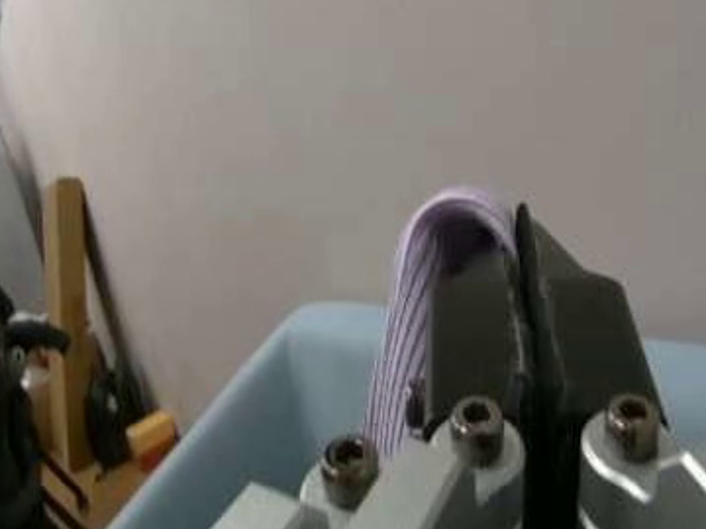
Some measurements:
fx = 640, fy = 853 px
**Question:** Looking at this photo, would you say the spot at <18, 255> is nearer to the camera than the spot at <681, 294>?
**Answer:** Nope.

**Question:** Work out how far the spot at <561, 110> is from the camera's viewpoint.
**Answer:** 803 millimeters.

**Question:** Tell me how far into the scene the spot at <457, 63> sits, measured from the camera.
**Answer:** 947 millimeters.

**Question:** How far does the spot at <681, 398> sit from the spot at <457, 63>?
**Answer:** 491 millimeters.

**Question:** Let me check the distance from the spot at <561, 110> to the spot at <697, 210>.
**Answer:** 202 millimeters.

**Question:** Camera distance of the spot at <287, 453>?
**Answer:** 1451 millimeters.

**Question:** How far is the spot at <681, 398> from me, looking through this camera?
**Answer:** 651 millimeters.

